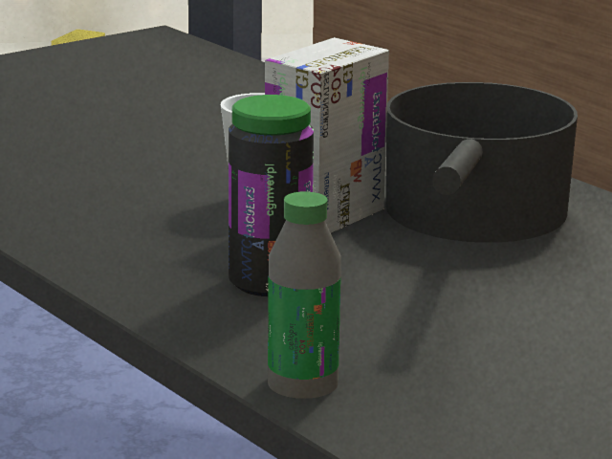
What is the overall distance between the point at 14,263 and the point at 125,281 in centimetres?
10.6

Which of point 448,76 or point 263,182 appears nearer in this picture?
point 263,182

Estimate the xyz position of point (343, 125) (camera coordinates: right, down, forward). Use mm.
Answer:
(33, -90, 1517)

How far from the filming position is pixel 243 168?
1373 millimetres

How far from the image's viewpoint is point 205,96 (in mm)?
1916

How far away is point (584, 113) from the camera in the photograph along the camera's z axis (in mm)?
1997

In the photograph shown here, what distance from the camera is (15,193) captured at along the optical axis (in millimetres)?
1624

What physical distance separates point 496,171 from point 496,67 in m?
0.613

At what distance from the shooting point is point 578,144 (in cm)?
201.6

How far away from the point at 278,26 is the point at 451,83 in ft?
6.319

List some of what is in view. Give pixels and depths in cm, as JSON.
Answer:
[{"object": "bottle", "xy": [304, 301], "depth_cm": 121.8}, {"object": "pot", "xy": [503, 172], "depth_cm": 150.3}]

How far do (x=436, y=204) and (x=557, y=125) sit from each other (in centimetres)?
16.1

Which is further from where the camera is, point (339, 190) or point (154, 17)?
point (154, 17)

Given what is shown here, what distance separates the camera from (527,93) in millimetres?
1632

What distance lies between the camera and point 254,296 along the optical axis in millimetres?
1411

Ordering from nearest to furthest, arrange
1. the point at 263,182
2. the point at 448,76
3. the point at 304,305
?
the point at 304,305, the point at 263,182, the point at 448,76

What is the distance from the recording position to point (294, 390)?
1.244 metres

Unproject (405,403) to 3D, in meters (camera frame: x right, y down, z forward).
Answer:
(0.071, 0.123, 1.241)
